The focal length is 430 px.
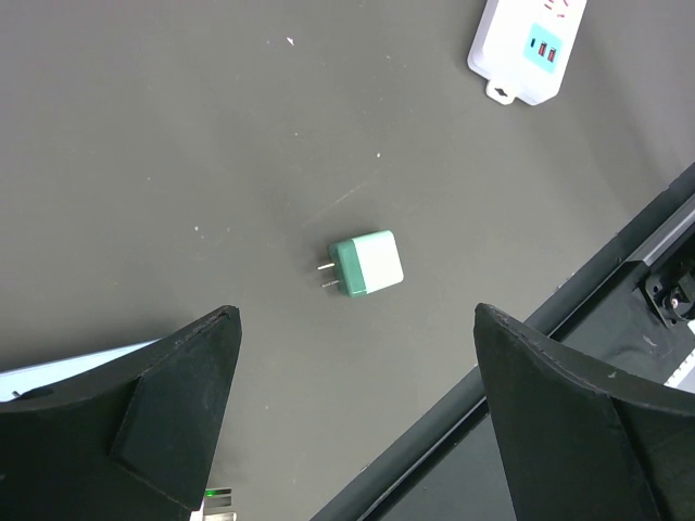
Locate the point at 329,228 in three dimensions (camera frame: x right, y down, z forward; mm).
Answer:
(-18, -25, 324)

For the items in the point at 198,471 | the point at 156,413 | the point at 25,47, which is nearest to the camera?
the point at 156,413

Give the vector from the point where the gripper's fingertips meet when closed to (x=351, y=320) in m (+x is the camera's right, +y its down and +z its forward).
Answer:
(-0.002, 0.027, 0.180)

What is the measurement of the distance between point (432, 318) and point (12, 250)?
0.976ft

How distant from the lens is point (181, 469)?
101 millimetres

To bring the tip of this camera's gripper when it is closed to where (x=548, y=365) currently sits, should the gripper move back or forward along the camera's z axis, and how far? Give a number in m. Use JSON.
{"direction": "back", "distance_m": 0.058}

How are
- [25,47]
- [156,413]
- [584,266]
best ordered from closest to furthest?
[156,413] → [25,47] → [584,266]

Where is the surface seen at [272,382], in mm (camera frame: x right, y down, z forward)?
(-60, 89, 311)

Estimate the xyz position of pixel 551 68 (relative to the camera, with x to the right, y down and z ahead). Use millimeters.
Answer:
(167, -162, 353)

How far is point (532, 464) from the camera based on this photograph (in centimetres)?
9.9

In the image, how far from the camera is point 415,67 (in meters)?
0.34

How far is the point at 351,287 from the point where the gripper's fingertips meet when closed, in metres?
0.15

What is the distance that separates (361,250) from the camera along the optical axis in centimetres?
30.4

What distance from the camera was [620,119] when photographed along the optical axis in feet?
1.35

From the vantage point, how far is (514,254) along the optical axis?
375mm

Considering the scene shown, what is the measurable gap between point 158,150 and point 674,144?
1.612 ft

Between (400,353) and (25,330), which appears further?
(400,353)

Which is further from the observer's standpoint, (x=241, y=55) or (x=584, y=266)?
(x=584, y=266)

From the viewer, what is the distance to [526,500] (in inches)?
4.05

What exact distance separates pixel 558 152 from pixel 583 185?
0.04 m

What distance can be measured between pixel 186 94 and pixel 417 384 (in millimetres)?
280

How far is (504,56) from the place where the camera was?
1.123 feet

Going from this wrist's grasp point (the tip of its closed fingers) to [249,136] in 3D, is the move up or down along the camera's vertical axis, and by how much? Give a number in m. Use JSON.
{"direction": "up", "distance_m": 0.109}

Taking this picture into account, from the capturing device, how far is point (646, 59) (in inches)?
16.62

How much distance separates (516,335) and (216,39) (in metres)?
0.29

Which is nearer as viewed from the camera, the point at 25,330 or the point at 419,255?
the point at 25,330

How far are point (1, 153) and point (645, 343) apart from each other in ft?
1.81
